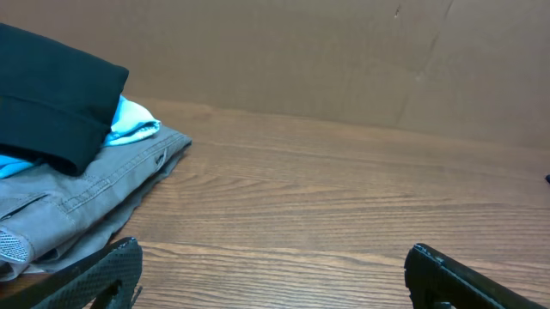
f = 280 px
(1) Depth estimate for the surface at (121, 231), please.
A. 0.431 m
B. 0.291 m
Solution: B
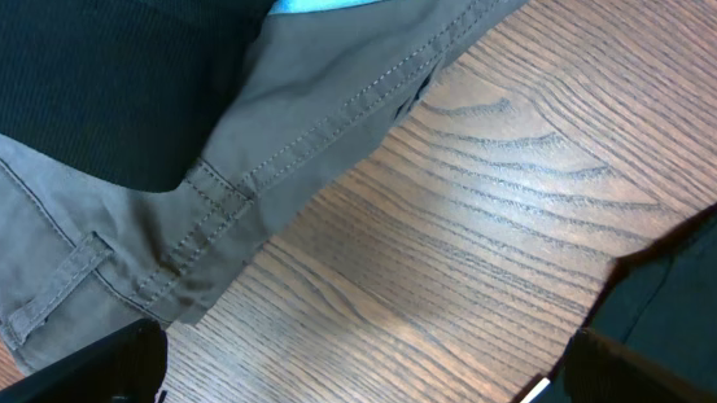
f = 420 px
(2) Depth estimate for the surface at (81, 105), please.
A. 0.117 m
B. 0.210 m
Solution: A
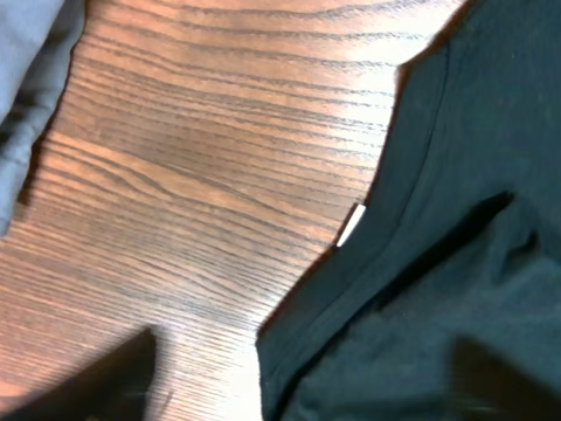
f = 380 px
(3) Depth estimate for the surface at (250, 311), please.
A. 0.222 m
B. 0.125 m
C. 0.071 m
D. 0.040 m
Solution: A
